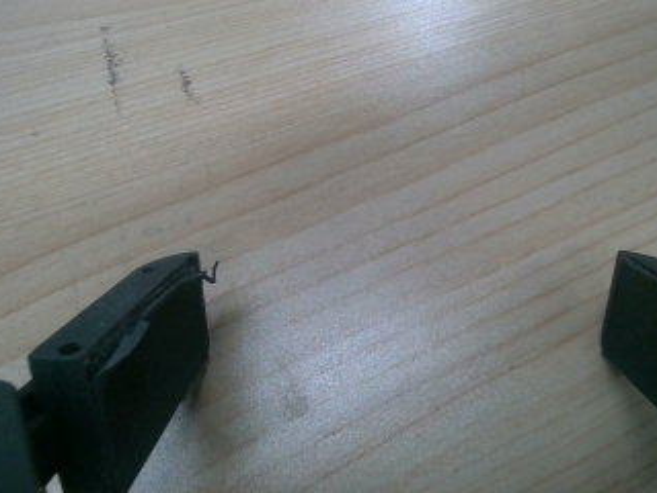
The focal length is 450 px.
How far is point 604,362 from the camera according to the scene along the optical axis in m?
0.10

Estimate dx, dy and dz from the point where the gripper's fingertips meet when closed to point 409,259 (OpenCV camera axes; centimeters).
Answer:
(0.4, -0.4, -0.1)

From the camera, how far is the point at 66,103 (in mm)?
141

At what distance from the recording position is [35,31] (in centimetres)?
15.6

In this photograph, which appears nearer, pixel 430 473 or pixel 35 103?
pixel 430 473

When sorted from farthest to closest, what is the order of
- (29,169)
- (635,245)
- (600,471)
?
(29,169) > (635,245) > (600,471)

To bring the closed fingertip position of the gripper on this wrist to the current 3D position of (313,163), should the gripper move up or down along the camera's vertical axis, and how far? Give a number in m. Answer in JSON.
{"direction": "up", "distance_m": 0.031}

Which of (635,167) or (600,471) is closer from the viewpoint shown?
(600,471)

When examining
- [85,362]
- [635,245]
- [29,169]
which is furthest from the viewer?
[29,169]

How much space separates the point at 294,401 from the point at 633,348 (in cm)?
6.8

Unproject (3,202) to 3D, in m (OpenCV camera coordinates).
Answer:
(-0.088, -0.012, 0.126)

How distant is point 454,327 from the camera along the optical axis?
10.3 centimetres

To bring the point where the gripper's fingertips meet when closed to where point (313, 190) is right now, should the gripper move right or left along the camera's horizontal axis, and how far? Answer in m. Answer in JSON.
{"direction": "left", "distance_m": 0.021}

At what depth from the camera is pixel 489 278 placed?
0.354ft

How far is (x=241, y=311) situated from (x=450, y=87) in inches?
3.62

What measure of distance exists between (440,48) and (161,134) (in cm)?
9.2

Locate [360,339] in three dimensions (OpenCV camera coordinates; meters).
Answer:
(0.008, 0.022, 0.103)

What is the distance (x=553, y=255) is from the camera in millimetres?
110

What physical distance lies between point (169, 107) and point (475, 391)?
0.383 feet

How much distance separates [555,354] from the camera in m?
0.10

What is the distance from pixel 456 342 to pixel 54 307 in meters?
0.10

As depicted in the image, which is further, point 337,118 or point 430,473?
point 337,118

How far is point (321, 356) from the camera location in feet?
0.33

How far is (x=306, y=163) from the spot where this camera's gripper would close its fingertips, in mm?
40

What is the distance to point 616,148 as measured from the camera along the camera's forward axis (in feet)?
0.41

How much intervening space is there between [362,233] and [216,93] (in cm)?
6.6

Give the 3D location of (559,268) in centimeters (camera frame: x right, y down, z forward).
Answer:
(5.8, 0.5, 10.8)
